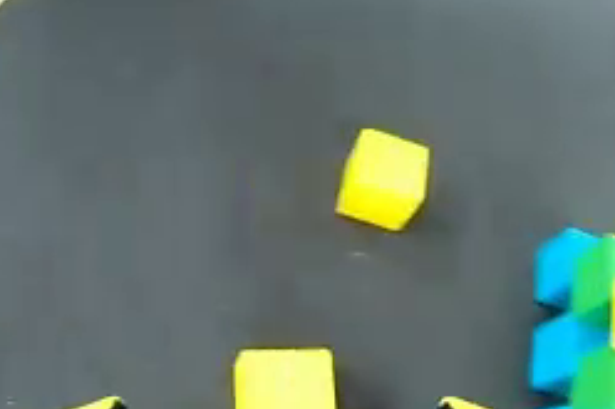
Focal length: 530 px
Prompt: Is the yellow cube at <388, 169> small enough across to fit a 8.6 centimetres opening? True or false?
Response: True.

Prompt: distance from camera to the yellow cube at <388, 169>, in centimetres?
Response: 22.0 centimetres from the camera.

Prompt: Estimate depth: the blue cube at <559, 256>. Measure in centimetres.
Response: Roughly 23.4 centimetres.

